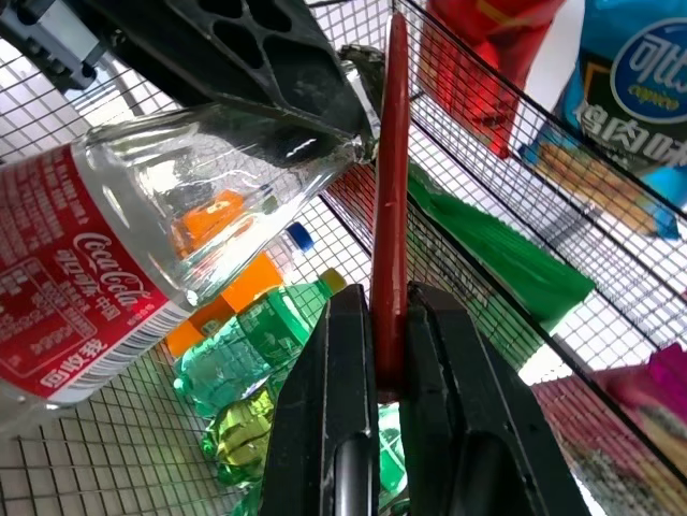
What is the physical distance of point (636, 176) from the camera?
0.827 ft

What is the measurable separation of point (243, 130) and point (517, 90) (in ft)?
0.887

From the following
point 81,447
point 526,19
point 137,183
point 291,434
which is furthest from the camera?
point 526,19

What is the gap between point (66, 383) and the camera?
0.086m

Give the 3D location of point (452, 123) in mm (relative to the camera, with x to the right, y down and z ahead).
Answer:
(110, -126, 397)

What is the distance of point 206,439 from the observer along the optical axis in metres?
0.307

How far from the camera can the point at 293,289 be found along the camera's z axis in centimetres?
35.0

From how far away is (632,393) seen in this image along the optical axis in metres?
0.156

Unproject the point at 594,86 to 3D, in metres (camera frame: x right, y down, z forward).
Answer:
(0.147, -0.097, 0.237)

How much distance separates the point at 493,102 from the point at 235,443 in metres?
0.323

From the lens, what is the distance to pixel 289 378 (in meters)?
0.070

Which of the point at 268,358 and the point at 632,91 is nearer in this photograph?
the point at 632,91

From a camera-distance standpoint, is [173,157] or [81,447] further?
[81,447]

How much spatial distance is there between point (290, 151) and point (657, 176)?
24.6 centimetres

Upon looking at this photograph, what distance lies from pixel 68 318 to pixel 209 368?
259 mm

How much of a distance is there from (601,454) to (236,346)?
9.54 inches

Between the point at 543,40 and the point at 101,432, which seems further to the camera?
the point at 543,40

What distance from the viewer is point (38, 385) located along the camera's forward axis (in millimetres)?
83

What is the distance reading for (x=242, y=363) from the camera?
324mm

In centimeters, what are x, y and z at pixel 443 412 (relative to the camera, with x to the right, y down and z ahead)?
(1.7, 2.4, 6.4)

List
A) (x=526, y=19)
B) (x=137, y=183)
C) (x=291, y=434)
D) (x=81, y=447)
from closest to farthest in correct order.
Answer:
(x=291, y=434) → (x=137, y=183) → (x=81, y=447) → (x=526, y=19)

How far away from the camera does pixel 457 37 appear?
1.032 feet
